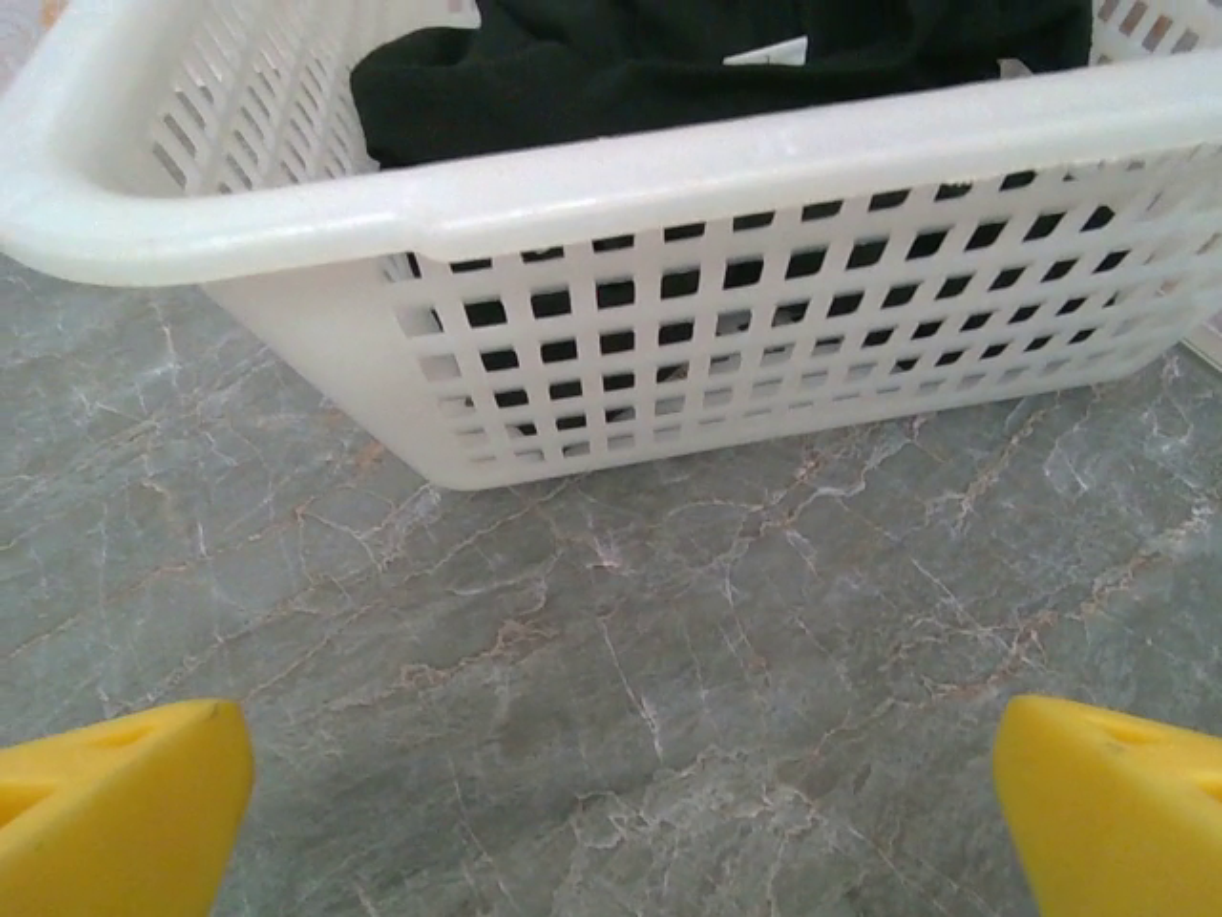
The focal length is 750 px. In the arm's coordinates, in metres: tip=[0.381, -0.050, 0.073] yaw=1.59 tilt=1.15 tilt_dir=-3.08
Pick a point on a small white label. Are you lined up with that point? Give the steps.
Small white label: pixel (764, 54)
Where the gripper would land, going straight down: (653, 844)
Offset right in the image ≈ 0.039 m
Offset up in the image ≈ 0.174 m
Image right, in the arm's axes = (cos(yaw), sin(yaw)) = (cos(1.59), sin(1.59)) = (-0.019, 1.000)
Image up, in the arm's axes = (-sin(yaw), cos(yaw)) = (-1.000, -0.019)
Move = offset right × image right + offset up × image up = 0.039 × (-0.019, 1.000) + 0.174 × (-1.000, -0.019) = (-0.175, 0.036) m
Target = tip + move = (0.381, -0.050) + (-0.175, 0.036) = (0.206, -0.014) m
Distance to move = √((-0.175)² + 0.036²) = 0.179 m
Lined up (within 0.02 m)? 0.179 ≥ 0.02, so no
